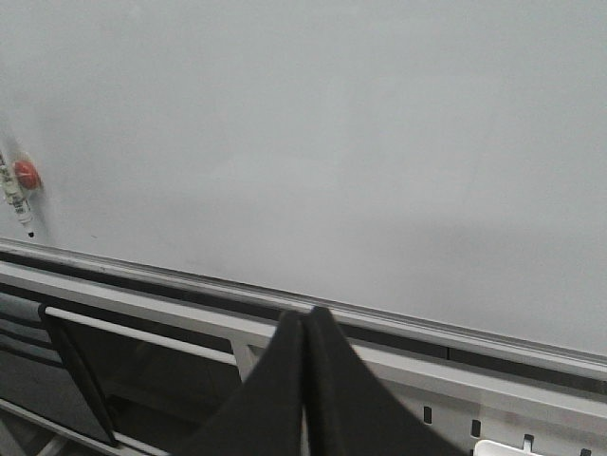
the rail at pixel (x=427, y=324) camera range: 35 cm
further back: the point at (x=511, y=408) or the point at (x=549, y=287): the point at (x=511, y=408)
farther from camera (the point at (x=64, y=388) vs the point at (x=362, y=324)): the point at (x=64, y=388)
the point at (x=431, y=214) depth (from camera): 30 cm
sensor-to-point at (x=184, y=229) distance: 40 cm
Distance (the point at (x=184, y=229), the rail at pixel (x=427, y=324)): 21 cm
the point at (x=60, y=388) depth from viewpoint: 71 cm
